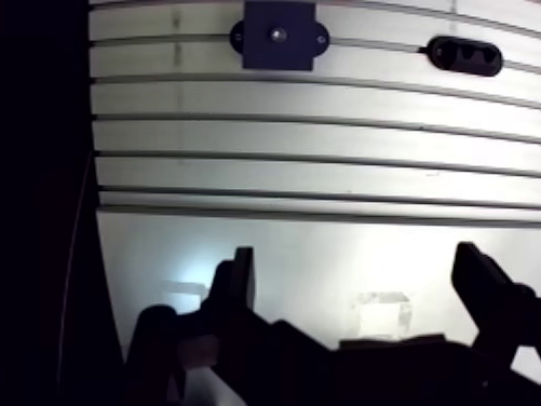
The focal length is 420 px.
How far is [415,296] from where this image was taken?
57.7cm

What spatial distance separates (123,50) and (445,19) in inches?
16.16

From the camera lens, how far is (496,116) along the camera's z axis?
0.49 meters

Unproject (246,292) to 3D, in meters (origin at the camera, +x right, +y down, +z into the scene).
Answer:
(-0.008, 0.030, 0.136)

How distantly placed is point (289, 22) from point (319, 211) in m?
0.25

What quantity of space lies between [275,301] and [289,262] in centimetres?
7.3

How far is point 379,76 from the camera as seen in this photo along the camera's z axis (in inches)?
19.00

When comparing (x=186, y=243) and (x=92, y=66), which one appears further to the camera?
(x=186, y=243)

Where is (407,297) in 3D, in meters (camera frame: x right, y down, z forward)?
(0.202, 0.140, 0.578)

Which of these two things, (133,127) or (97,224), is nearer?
(133,127)

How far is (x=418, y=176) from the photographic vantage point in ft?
1.72

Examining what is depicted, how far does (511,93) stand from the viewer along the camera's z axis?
1.564 feet

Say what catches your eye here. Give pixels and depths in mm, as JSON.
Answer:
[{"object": "blue block", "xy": [279, 35], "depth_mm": 405}]

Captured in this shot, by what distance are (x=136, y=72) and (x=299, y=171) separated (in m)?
0.25

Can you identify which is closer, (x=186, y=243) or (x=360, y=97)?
(x=360, y=97)

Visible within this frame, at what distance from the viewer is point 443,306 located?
58.1cm

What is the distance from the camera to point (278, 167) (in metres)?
0.53

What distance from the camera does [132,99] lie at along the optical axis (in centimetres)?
50.6
